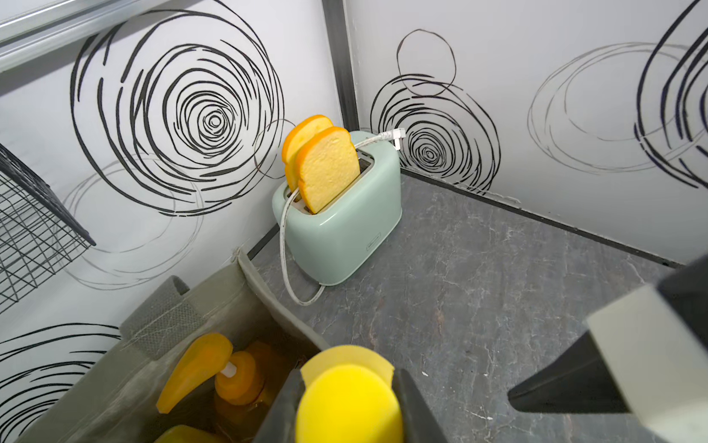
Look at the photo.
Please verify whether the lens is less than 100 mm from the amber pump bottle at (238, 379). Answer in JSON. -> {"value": false}
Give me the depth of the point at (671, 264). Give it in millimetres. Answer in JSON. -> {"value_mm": 476}
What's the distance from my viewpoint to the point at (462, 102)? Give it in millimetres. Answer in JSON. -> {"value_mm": 548}
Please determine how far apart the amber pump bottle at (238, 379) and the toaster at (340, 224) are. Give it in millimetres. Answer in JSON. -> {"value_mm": 239}
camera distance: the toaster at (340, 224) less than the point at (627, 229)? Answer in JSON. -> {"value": true}
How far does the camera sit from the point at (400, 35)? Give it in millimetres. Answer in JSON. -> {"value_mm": 535}
